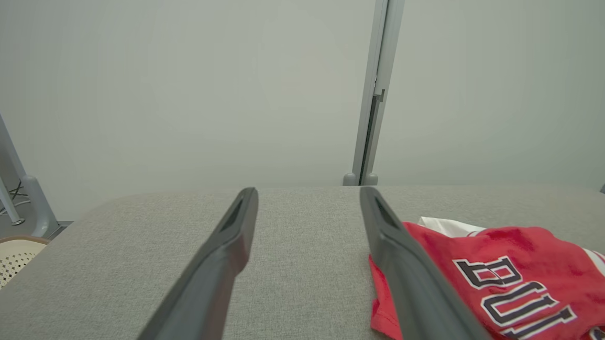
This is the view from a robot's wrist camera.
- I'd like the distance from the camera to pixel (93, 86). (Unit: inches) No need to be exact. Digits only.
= 26
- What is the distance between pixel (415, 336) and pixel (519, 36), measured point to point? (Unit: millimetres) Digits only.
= 936
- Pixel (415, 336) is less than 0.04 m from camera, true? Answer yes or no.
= no
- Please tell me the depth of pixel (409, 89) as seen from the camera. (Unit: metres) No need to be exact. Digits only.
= 0.72
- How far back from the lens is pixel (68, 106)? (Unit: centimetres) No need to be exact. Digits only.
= 68
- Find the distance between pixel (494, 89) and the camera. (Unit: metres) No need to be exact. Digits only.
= 0.73
